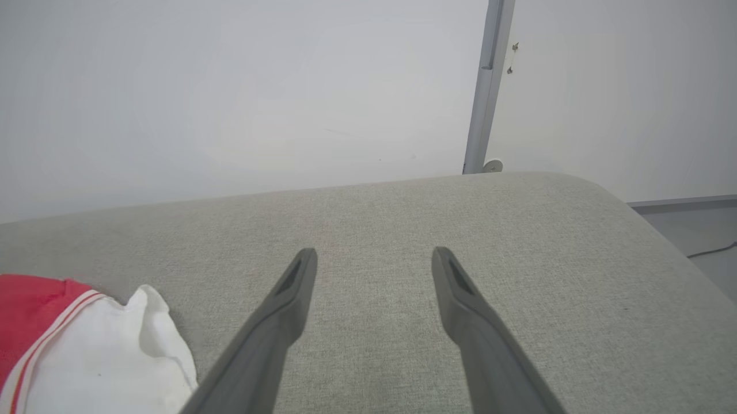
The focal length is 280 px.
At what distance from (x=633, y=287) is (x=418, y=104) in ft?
1.245

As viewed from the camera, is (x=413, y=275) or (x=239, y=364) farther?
(x=413, y=275)

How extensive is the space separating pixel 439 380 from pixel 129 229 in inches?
15.29

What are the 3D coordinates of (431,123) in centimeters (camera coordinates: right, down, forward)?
(11.3, -14.7, 51.3)

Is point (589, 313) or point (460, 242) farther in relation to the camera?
point (460, 242)

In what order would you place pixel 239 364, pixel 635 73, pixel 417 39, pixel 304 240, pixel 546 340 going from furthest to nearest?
pixel 635 73 > pixel 417 39 > pixel 304 240 > pixel 546 340 > pixel 239 364

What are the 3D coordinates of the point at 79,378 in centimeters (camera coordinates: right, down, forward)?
(-22.0, 13.1, 20.4)

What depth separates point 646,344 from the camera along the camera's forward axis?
0.202 m

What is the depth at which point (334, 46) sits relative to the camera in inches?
17.11

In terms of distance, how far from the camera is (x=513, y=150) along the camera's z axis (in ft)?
2.071

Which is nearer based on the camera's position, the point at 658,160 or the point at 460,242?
the point at 460,242

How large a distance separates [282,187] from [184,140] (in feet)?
0.609

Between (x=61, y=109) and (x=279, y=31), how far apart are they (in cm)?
39.3

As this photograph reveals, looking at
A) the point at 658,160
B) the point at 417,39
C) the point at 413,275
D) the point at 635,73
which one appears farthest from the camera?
the point at 658,160

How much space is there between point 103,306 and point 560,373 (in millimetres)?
369

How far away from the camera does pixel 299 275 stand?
0.090 m

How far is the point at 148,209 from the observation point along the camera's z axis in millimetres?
390

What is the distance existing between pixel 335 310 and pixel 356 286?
28mm

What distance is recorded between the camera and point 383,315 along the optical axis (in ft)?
0.754

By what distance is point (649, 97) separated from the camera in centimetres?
57.5

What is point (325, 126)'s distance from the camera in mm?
504

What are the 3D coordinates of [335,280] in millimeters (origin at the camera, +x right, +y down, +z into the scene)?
(-29, 67, 259)

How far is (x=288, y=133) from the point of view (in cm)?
50.6
